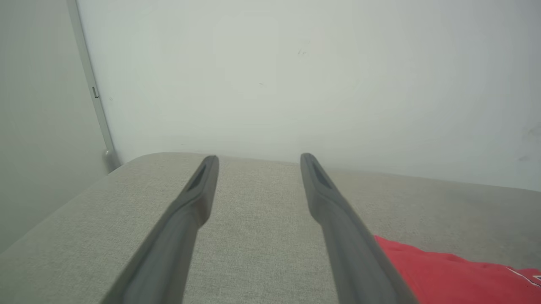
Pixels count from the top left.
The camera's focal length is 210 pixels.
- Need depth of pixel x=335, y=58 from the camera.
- 566 millimetres
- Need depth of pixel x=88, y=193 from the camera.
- 368 millimetres
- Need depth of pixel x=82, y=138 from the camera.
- 658 millimetres
